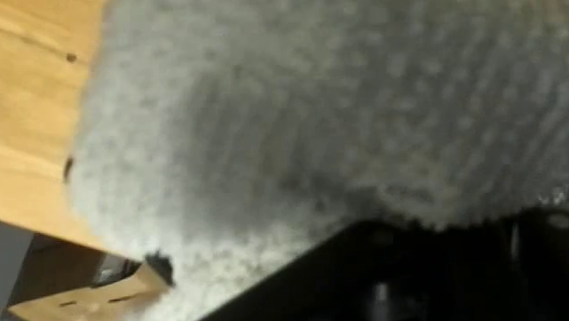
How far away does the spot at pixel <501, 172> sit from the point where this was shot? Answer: Measured from the camera, the spot at pixel <501, 172> is 117 millimeters away.
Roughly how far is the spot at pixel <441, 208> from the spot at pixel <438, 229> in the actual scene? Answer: A straight line from the spot at pixel <441, 208> to the spot at pixel <438, 229> would be 5 millimeters long.
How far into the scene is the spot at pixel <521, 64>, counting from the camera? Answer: Looking through the camera, the spot at pixel <521, 64> is about 110 millimeters away.
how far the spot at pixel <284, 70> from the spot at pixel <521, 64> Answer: A string stretched from the spot at pixel <284, 70> to the spot at pixel <521, 64> would measure 44 millimeters.
